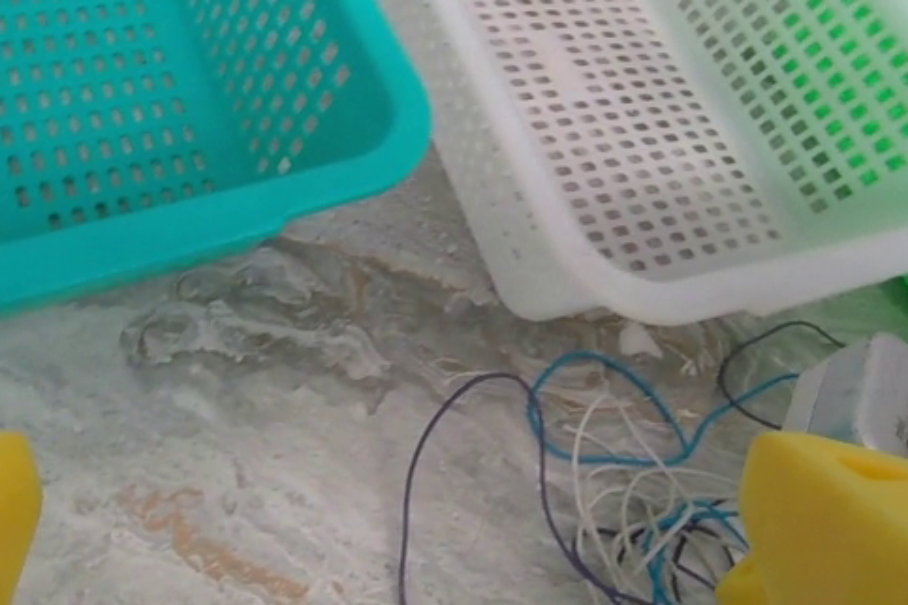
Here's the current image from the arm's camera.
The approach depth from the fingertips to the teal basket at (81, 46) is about 260 mm.
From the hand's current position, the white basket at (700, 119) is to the right.
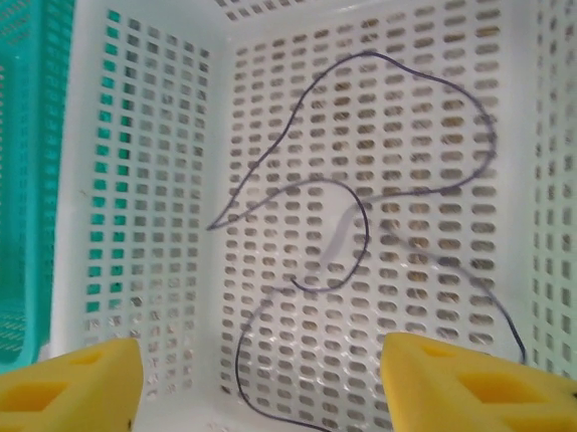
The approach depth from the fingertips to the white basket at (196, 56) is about 230 mm.
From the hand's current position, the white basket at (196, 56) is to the left.
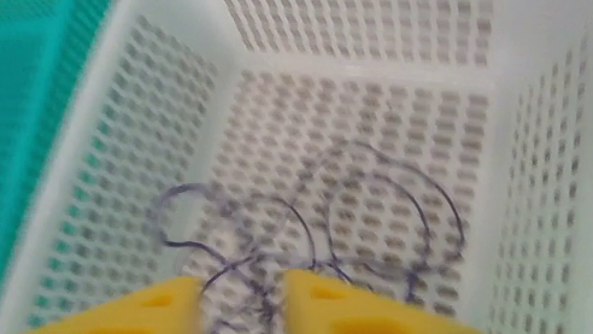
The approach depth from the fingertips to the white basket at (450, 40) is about 196 mm.
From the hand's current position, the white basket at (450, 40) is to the right.
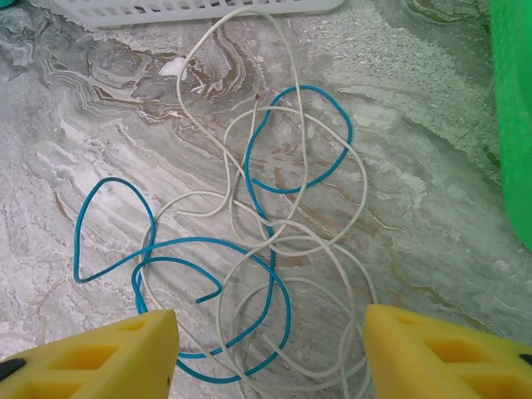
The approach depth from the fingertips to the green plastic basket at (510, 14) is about 88 mm.
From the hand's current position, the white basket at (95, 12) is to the left.
